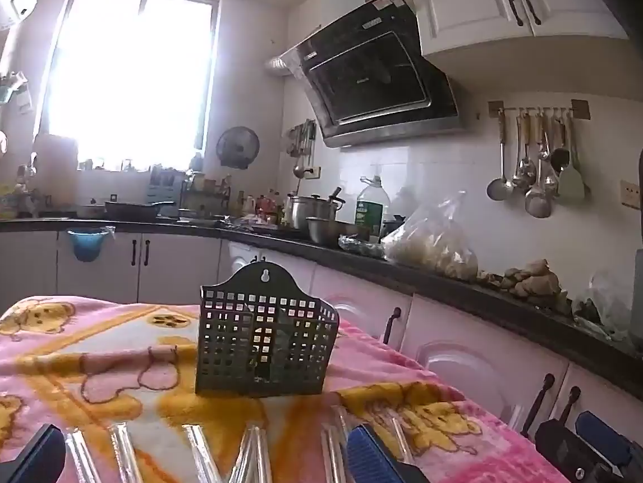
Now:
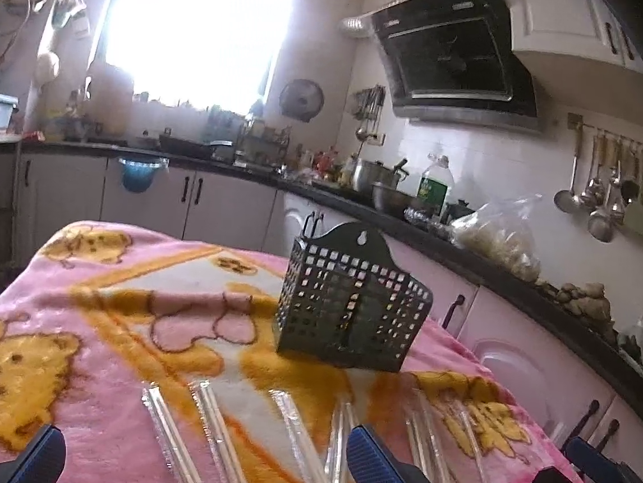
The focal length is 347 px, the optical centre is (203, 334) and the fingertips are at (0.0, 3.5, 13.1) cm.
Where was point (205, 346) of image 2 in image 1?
[128, 395]
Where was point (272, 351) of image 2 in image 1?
[191, 392]
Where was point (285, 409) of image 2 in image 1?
[194, 439]
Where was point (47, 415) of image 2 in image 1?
out of view
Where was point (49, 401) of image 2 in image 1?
out of view
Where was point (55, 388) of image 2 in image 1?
[0, 438]
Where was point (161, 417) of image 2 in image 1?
[82, 455]
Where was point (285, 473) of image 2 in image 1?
out of view
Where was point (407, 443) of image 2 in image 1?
[321, 457]
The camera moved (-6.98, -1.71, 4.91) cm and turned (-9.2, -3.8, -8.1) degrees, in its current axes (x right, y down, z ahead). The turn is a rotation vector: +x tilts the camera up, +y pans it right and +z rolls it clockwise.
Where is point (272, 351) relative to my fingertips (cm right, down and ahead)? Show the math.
In image 1: (191, 392)
Lens distortion: small
With the camera's turn undone = (191, 392) rotated by (9.2, 3.8, 8.1) degrees = (210, 335)
Disparity in x = 210 - 272 = -62 px
Pixels from centre = 210 - 203 = 7 px
Depth = (focal length * move right - pixels from centre * move ahead) / disparity = (347 * (-6.98) - 7 * 4.91) / (-62) = (-2422.06 - 34.37) / (-62) = -2456.43 / (-62) = 39.6 cm
Right of the camera = (x - centre x) * depth / focal length = (272 - 203) * 39.6 / 347 = 7.9 cm
Down from the camera = (y - centre y) * depth / focal length = (351 - 334) * 39.6 / 347 = 1.9 cm
From the fingertips = (right, down, depth) - fingertips = (7.9, 1.9, 39.6) - (0.0, 3.5, 13.1) = (7.9, -1.6, 26.5) cm
Is that point where the fingertips would close? no
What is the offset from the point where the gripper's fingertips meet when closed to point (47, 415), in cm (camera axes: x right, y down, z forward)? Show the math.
In image 1: out of view, so can't triangulate
Depth by eye ≈ 23.5 cm
Right of the camera ≈ -11.7 cm
Down from the camera ≈ 6.0 cm
From the fingertips = (right, down, depth) - fingertips = (-11.7, 6.0, 23.5) - (0.0, 3.5, 13.1) = (-11.7, 2.5, 10.4) cm
Is that point where the fingertips would close? no
